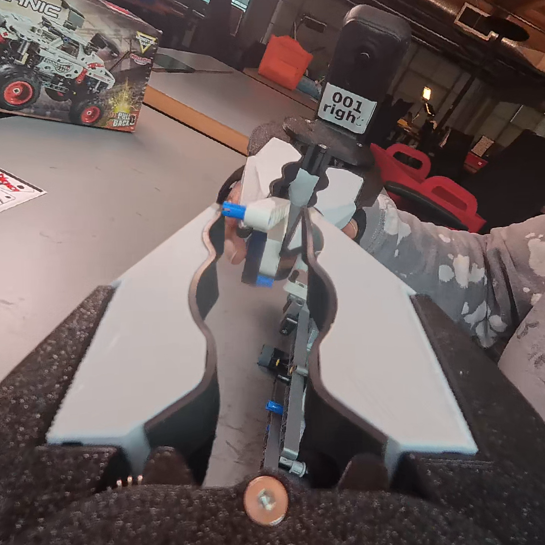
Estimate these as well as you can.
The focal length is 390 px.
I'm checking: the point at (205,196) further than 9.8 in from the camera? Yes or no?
Yes
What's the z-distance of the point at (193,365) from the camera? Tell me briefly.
Depth: 3.0 in.
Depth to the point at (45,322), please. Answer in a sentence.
The camera is 9.1 in from the point at (45,322).
